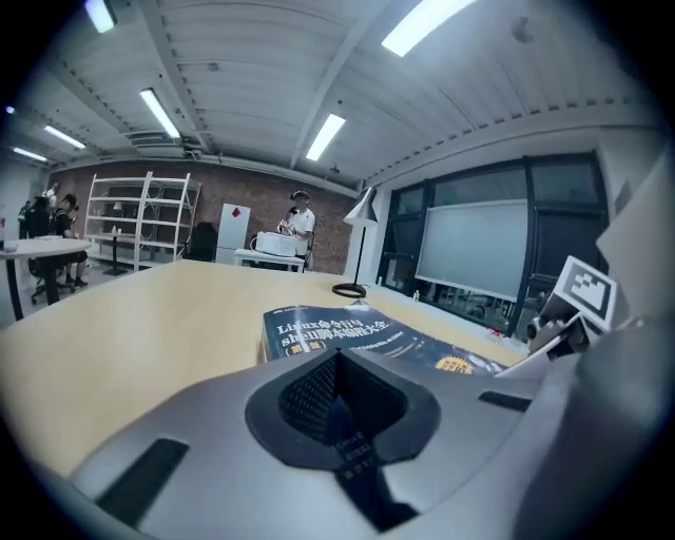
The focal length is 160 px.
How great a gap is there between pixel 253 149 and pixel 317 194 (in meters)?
1.81

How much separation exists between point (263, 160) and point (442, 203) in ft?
12.79

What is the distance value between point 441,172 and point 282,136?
283.6 cm

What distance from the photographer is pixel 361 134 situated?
6.755ft

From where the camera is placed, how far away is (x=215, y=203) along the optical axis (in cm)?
290.3

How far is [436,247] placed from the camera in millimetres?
2311

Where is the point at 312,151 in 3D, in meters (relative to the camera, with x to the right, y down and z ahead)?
(-0.367, -1.944, 2.223)

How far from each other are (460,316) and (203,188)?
5.37 metres

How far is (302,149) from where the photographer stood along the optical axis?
2.69 metres

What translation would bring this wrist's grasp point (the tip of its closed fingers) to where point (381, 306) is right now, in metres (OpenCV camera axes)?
(0.156, 0.074, 0.442)

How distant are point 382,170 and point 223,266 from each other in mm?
3511

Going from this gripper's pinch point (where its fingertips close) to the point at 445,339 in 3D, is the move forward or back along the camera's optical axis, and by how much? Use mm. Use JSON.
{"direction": "forward", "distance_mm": 226}

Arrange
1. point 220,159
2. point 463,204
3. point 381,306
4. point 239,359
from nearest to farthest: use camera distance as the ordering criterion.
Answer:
point 239,359 → point 381,306 → point 463,204 → point 220,159

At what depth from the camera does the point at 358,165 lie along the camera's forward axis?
302.9cm

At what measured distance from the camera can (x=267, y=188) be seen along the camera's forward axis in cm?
328.4

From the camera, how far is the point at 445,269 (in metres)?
2.13

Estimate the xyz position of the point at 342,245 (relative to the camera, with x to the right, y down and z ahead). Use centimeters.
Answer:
(18.3, -69.4, 424.5)

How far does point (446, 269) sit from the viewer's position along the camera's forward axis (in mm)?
2115

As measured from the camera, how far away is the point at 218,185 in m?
2.85

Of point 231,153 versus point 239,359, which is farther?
point 231,153

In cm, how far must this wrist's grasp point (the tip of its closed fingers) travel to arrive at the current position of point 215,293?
42.8

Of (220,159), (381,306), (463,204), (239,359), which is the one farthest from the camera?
(220,159)

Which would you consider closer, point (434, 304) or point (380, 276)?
point (434, 304)

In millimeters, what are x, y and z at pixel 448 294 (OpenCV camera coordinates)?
(1710, 360, 2105)

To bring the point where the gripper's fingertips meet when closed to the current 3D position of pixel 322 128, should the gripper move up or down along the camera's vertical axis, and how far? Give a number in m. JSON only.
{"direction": "up", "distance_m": 1.922}

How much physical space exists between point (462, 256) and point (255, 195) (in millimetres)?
4118

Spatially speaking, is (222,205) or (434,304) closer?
(434,304)
